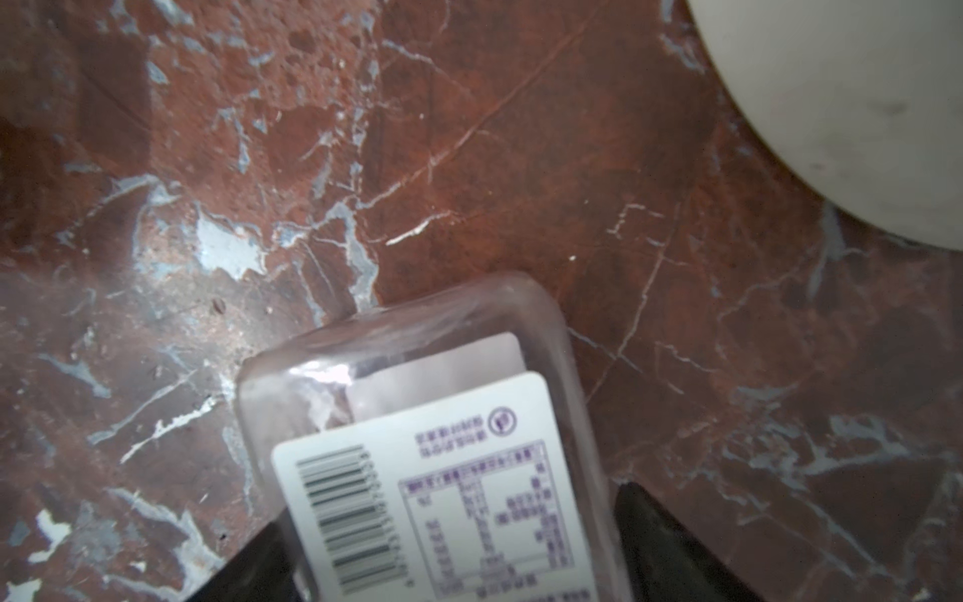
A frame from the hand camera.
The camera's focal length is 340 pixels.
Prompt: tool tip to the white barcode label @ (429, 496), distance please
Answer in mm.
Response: 38 mm

